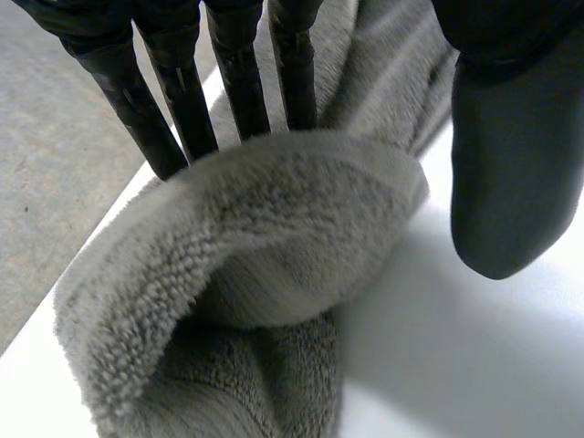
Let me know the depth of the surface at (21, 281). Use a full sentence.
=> The camera sees the surface at (21, 281) at a depth of 57.1 cm.
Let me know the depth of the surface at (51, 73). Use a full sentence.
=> The camera sees the surface at (51, 73) at a depth of 55.6 cm.
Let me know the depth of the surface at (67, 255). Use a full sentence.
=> The camera sees the surface at (67, 255) at a depth of 60.5 cm.
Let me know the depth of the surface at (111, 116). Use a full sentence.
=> The camera sees the surface at (111, 116) at a depth of 61.5 cm.
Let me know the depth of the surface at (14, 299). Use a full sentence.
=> The camera sees the surface at (14, 299) at a depth of 56.8 cm.
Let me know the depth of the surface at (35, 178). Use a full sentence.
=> The camera sees the surface at (35, 178) at a depth of 56.3 cm.
